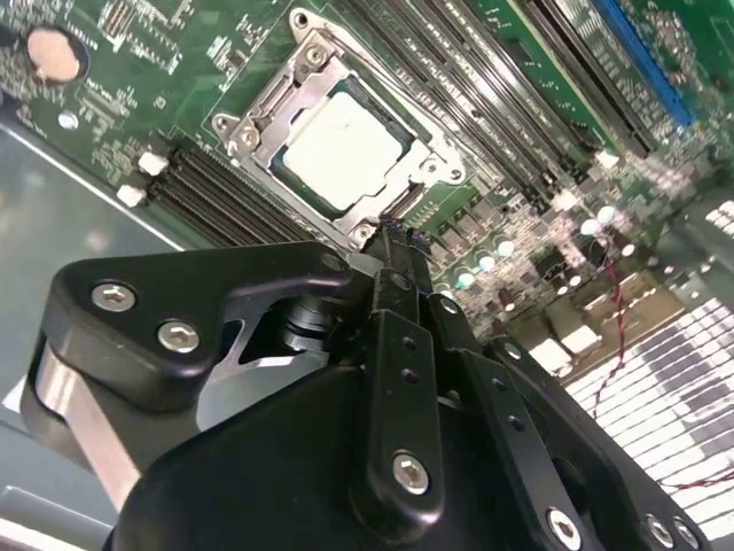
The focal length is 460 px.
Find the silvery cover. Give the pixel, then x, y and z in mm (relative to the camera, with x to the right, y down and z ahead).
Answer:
[262, 125], at (-45, -65, 199)

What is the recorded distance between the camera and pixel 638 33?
0.570 feet

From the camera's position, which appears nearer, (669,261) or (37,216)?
(37,216)

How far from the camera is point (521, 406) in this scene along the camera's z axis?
88 mm

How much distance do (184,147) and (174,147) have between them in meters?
0.011

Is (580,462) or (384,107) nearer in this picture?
(580,462)

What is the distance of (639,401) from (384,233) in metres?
0.151

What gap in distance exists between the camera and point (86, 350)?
65 millimetres

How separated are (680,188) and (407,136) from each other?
0.447 feet

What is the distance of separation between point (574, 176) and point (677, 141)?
53 millimetres

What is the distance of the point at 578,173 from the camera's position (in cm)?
20.0

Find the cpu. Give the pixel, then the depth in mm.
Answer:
(345,153), 202 mm

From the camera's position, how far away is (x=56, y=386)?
0.070 meters

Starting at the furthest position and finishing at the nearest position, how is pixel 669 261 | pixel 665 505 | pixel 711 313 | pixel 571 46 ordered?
pixel 669 261 → pixel 711 313 → pixel 571 46 → pixel 665 505

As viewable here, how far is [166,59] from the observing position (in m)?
0.189

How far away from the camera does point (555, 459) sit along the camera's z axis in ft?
0.314

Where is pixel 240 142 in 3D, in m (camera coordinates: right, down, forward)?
(-0.056, -0.058, 0.203)

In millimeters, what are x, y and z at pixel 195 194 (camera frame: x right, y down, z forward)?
(-81, -38, 219)

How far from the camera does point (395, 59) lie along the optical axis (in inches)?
7.36
